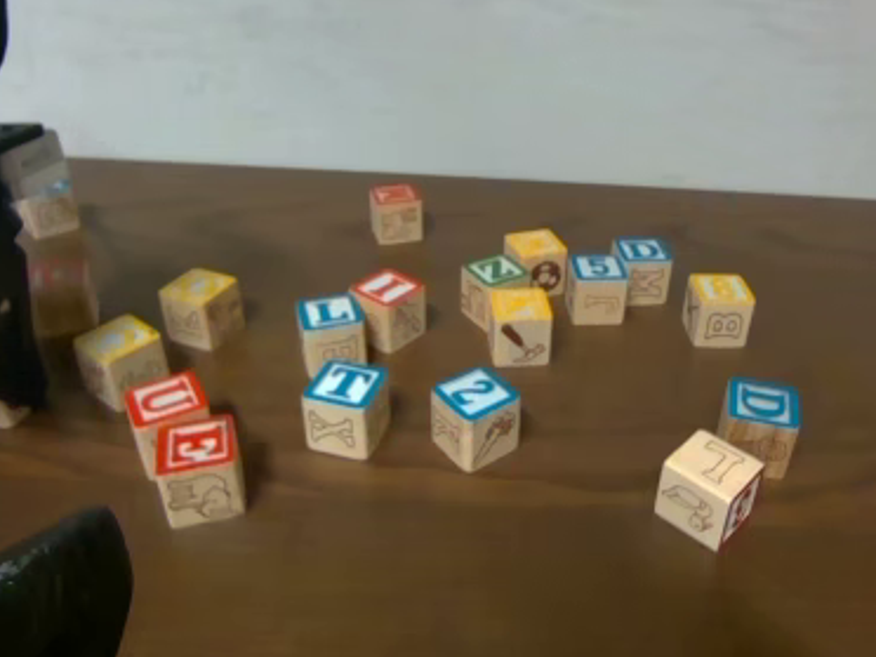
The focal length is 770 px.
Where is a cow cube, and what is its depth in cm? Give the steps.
Position in the image: (347, 399)
Opposite edges: (339, 454), (352, 363)
Size in the image = √((352 - 339)² + (454 - 363)²) = 92 px
True size ≈ 4.0 cm
Distance = focal length · true size / size in the image = 770 · 4.0 / 92 = 33.5 cm
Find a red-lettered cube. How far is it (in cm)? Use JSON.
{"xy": [168, 403], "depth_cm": 32.4}
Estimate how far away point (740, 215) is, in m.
0.578
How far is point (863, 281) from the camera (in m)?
0.499
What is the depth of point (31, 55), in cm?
58.8
